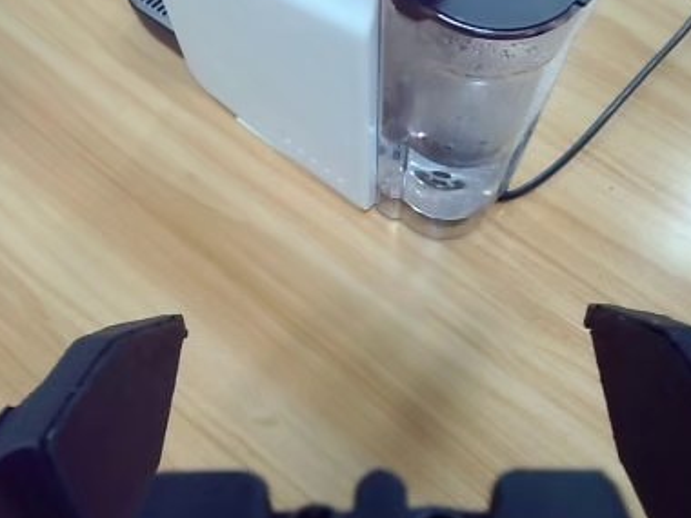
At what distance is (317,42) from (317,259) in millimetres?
137

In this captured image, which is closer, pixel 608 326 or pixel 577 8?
pixel 608 326

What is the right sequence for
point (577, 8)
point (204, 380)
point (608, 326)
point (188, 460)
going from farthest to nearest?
point (204, 380) > point (188, 460) > point (577, 8) > point (608, 326)

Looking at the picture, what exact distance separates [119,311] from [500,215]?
0.881ft

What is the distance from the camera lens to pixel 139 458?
100mm

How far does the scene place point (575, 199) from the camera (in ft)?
1.29

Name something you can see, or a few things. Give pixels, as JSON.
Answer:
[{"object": "black cable", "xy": [640, 77]}]

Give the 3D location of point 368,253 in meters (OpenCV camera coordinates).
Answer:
(0.016, -0.003, 0.377)

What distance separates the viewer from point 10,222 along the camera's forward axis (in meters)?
0.40

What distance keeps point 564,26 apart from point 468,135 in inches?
2.64

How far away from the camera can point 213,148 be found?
1.387ft

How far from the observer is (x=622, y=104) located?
0.43 meters

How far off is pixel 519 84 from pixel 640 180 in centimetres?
19.8

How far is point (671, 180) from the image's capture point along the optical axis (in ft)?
1.30

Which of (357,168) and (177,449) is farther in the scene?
(357,168)

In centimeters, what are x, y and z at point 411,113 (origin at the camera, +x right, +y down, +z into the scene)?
(3.4, -7.4, 29.1)

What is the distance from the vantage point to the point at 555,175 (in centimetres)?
40.3

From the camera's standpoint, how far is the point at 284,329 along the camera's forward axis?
0.35 metres
